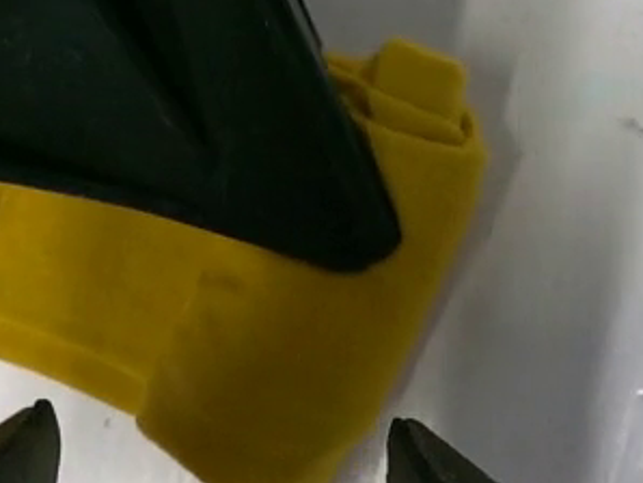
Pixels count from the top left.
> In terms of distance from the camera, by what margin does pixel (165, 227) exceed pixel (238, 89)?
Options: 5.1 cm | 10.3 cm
5.1 cm
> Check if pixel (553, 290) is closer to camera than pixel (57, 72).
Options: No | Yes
No
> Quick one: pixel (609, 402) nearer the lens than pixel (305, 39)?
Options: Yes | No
No
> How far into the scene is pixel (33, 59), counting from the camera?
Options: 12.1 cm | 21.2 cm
12.1 cm
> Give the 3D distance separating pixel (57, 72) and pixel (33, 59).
0.4 cm
